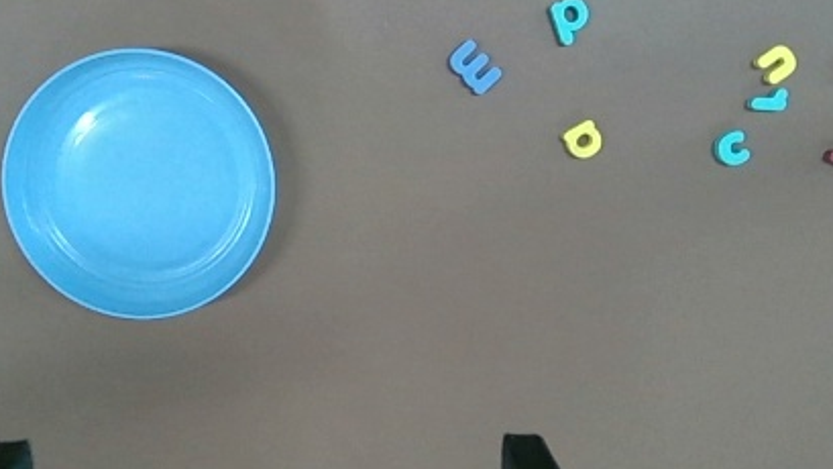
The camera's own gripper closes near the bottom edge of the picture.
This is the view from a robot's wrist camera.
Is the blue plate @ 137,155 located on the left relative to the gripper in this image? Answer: yep
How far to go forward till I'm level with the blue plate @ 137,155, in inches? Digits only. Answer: 16.7
